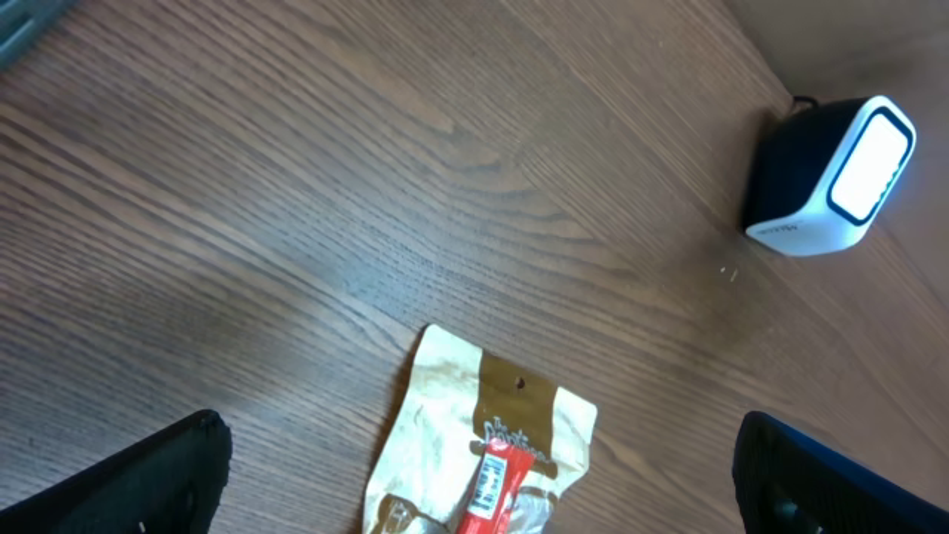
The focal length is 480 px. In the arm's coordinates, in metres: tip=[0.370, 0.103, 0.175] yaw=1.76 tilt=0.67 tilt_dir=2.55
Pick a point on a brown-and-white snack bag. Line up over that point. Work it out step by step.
Brown-and-white snack bag: at (479, 399)
Going straight down, the gripper lands at: (307, 329)
Error right in the image ≈ 0.097 m
Error up in the image ≈ -0.046 m
Image right, in the arm's axes = (cos(yaw), sin(yaw)) = (cos(1.76), sin(1.76)) = (-0.188, 0.982)
Image up, in the arm's axes = (-sin(yaw), cos(yaw)) = (-0.982, -0.188)
Move = error right × image right + error up × image up = 0.097 × (-0.188, 0.982) + (-0.046) × (-0.982, -0.188) = (0.027, 0.104) m
Goal = tip + move = (0.370, 0.103) + (0.027, 0.104) = (0.397, 0.207) m
Length of the move = √(0.027² + 0.104²) = 0.107 m
Lined up already (within 0.02 m)? 0.107 ≥ 0.02, so no
